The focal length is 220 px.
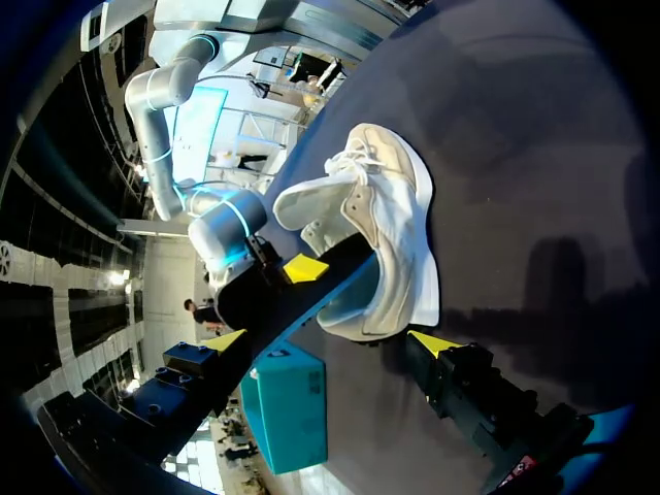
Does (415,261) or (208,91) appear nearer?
(415,261)

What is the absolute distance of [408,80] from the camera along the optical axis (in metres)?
0.247

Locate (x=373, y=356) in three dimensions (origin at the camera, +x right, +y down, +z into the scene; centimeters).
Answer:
(6.6, 15.1, 28.8)

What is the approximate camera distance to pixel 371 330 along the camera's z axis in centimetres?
18.2

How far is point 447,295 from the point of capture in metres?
0.202

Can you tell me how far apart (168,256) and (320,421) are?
7999 millimetres

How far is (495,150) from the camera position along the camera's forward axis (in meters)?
0.152

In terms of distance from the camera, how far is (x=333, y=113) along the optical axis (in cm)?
46.0

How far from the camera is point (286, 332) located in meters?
0.151

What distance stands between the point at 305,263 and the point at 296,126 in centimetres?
360.2

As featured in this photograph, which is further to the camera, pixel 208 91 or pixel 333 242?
pixel 208 91

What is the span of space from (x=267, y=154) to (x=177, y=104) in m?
3.804

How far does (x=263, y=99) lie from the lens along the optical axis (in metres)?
2.706

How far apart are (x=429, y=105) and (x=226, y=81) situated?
3.519 metres

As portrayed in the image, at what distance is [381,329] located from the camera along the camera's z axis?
7.25 inches

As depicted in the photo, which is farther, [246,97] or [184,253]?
[184,253]

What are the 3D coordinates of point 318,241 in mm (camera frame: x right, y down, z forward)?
(-11, -12, 247)

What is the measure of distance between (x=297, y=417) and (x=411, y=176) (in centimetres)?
46.7

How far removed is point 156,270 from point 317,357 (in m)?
8.119

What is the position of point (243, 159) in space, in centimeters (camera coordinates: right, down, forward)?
(-159.6, -176.8, 364.7)

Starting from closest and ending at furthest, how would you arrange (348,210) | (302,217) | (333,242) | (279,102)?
(348,210)
(302,217)
(333,242)
(279,102)

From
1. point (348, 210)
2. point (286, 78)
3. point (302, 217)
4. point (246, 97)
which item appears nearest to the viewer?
point (348, 210)

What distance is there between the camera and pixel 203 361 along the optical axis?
0.062 metres
